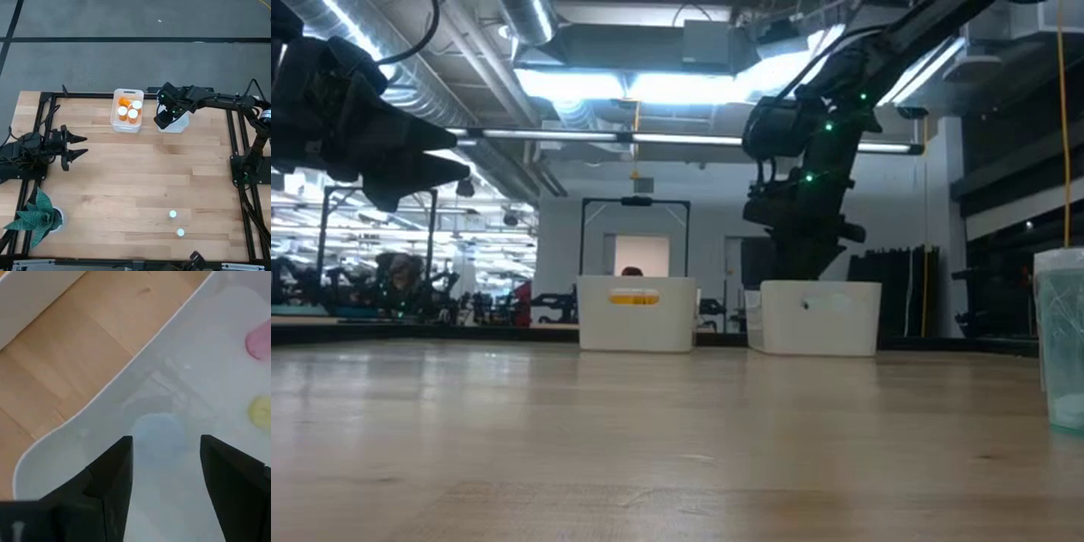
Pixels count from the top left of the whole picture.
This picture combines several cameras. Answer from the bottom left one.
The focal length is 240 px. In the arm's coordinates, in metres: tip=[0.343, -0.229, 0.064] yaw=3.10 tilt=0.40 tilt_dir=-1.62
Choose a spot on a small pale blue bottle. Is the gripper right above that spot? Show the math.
Small pale blue bottle: pixel (159, 438)
Where the gripper would land: (163, 436)
Error right in the picture ≈ -0.003 m
Error up in the picture ≈ -0.001 m
Picture right, in the arm's axes = (cos(yaw), sin(yaw)) = (cos(3.10), sin(3.10)) = (-0.999, 0.042)
Picture up, in the arm's axes = (-sin(yaw), cos(yaw)) = (-0.042, -0.999)
Move = error right · picture right + error up · picture up = -0.003 · (-0.999, 0.042) + (-0.001) · (-0.042, -0.999) = (0.003, 0.001) m
Goal = tip + move = (0.343, -0.229) + (0.003, 0.001) = (0.346, -0.228) m
Length of the move = √(0.003² + 0.001²) = 0.003 m
Lined up (within 0.02 m)? 0.003 < 0.02, so yes
